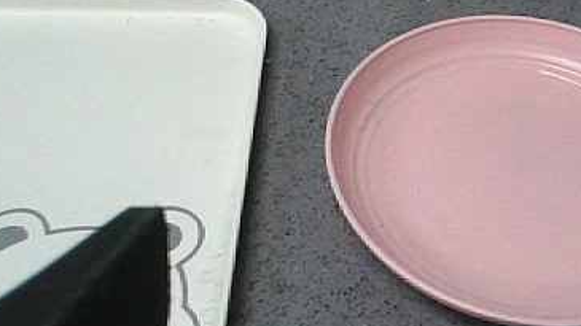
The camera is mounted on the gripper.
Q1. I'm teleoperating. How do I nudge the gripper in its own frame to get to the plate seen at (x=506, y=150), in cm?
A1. You'd move 5.4 cm right, 11.7 cm down and 27.1 cm forward.

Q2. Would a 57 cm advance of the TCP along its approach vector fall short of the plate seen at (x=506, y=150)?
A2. no

